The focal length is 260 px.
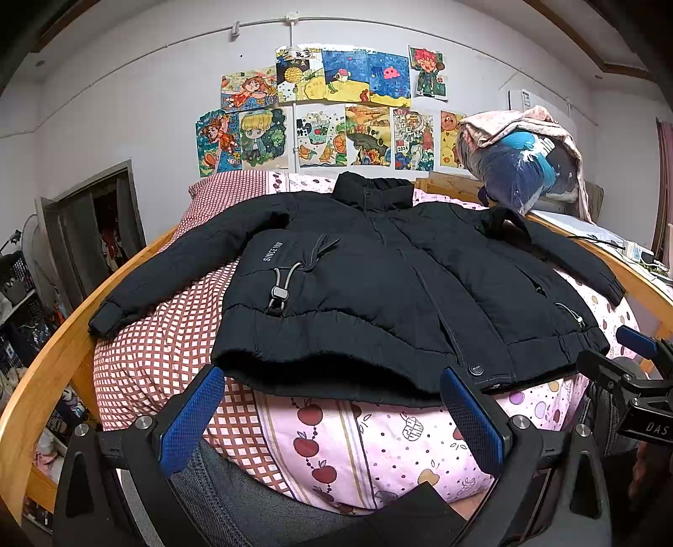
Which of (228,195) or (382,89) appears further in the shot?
(382,89)

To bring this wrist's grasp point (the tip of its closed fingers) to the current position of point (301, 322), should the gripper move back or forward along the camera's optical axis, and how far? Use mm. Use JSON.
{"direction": "forward", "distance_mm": 29}

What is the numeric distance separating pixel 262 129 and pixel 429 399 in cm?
144.4

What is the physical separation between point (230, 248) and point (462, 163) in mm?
1169

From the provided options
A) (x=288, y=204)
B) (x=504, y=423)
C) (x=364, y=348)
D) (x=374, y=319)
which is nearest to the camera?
(x=504, y=423)

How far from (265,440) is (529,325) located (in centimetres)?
27.0

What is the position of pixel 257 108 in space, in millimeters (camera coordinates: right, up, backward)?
(-401, 991, -1089)

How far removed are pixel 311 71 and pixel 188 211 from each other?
109.7 centimetres

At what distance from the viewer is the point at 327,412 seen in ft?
0.559

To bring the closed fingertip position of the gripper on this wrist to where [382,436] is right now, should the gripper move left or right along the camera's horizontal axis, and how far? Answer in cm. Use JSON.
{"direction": "right", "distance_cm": 3.6}

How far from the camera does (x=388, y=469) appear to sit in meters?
0.155

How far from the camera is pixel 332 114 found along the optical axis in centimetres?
116.3

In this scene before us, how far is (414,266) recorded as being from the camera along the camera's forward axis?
328 mm

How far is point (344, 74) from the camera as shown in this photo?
1043 mm

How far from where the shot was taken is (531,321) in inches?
8.49

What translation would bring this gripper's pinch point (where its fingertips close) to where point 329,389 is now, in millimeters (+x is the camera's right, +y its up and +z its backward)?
(-1, -28, -32)

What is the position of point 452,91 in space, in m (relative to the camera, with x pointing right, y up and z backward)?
(0.744, 1.251, -1.116)

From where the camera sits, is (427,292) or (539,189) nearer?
(427,292)

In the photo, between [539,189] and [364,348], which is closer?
[364,348]

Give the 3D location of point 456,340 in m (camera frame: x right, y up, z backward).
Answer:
(0.111, -0.042, -0.211)

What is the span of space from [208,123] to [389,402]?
5.050ft

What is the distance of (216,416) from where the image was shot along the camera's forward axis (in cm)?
17.5

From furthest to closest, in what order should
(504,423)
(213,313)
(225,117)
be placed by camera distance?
(225,117) → (213,313) → (504,423)

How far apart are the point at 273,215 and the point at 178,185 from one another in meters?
1.271

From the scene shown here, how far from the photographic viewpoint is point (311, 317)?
161 mm

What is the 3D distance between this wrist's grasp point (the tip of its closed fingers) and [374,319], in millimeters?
57

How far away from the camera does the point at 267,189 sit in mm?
678
